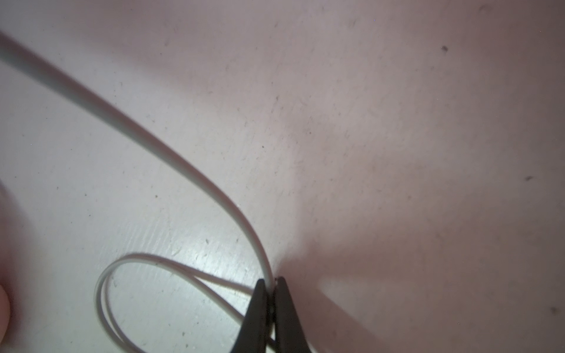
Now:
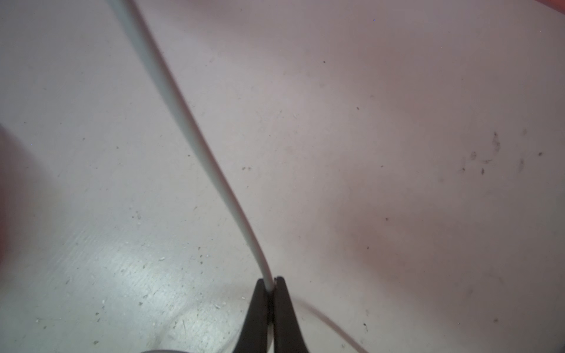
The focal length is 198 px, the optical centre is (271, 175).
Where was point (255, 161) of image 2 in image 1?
[244, 194]
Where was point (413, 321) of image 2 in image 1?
out of view
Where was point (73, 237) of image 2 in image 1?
[64, 304]
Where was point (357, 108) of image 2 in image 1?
[444, 46]
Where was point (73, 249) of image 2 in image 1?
[66, 318]
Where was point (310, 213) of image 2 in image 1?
[350, 288]
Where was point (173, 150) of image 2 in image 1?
[138, 190]
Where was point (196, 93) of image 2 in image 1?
[154, 100]
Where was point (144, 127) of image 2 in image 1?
[106, 164]
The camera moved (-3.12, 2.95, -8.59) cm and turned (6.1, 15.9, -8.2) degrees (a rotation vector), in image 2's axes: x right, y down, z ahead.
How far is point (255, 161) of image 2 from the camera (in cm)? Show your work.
Match in image 1: (244, 194)
Lens distortion: small
Corrected for the turn = (244, 194) rotated by (-6.1, -15.9, 8.2) degrees = (179, 209)
Parallax in x = 179 − 255 = -76 px
Pixels from centre = 179 − 271 = -92 px
Depth = (focal length × move right − pixels from centre × move ahead) / parallax = (198 × (-3.12) − (-92) × (-8.59)) / (-76) = (-617.76 − 790.28) / (-76) = -1408.04 / (-76) = 18.5 cm
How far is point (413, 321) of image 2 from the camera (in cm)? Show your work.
Match in image 1: out of view, so can't triangulate
Estimated depth ≈ 16.0 cm
